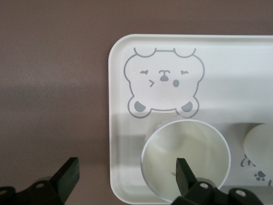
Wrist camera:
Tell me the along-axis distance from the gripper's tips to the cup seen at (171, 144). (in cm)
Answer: About 5.9 cm.
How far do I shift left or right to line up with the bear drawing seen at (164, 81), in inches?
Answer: Right 1.7 in.
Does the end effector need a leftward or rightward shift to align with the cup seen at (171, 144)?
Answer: Right.
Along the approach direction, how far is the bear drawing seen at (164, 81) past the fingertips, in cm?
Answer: About 5.7 cm.
